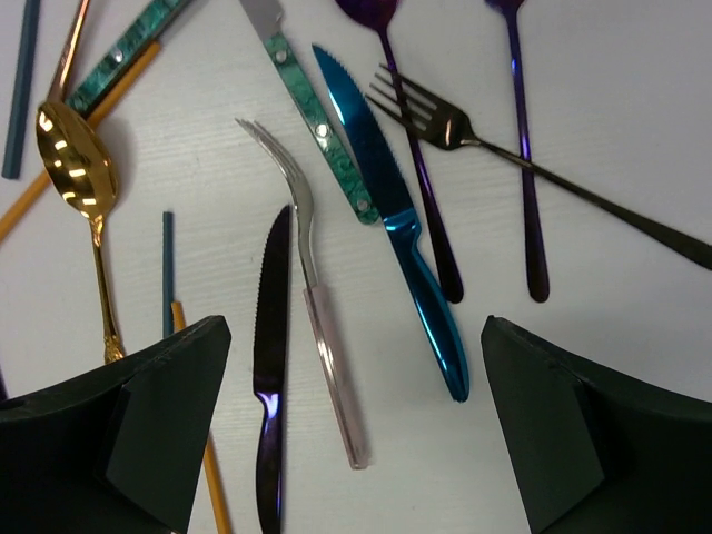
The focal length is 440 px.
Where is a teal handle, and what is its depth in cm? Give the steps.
Position in the image: (283, 56)
Endpoints: (272, 36), (373, 222)
Apparent span = sqrt((373 - 272)**2 + (222 - 36)**2) = 212 px
Physical span ~ 11.5 cm
Distance from the camera = focal length * physical span / apparent span = 440 * 11.5 / 212 = 23.9 cm
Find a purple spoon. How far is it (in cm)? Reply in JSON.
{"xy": [537, 273], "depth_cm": 24.0}
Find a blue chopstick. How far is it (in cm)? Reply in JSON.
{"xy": [30, 19], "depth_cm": 25.4}
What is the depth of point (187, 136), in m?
0.254
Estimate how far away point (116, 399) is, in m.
0.082
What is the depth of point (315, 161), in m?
0.247
